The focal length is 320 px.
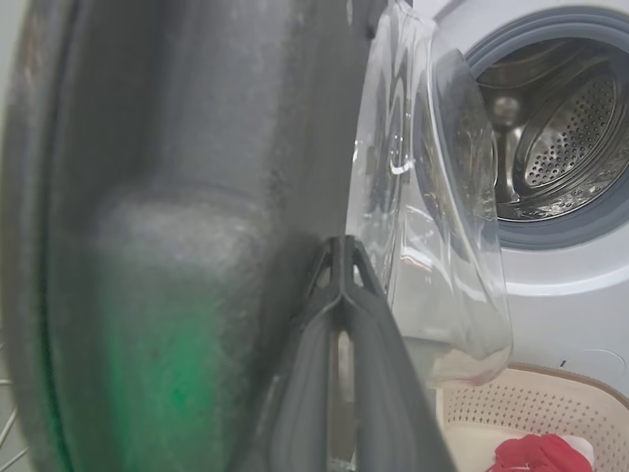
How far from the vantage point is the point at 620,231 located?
1.449ft

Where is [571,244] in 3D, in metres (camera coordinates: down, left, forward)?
(0.014, -0.415, 0.478)

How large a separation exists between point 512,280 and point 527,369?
0.150 m

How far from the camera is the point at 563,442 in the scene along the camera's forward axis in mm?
464

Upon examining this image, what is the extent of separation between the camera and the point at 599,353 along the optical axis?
534mm

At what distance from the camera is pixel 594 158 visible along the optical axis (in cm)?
43.7

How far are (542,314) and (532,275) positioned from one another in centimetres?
7.7

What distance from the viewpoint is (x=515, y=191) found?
513mm

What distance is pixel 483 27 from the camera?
0.393m

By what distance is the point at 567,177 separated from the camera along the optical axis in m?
0.467

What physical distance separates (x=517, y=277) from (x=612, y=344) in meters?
0.213

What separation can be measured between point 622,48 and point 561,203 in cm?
23.5

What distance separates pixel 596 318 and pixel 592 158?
27.6cm

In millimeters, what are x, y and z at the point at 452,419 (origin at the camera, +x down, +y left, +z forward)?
(332, -248, 566)

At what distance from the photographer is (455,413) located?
569 millimetres

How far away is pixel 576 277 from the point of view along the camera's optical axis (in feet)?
1.632

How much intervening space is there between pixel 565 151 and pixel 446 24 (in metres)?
0.264

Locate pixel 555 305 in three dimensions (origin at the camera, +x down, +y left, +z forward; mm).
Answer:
(121, -418, 520)
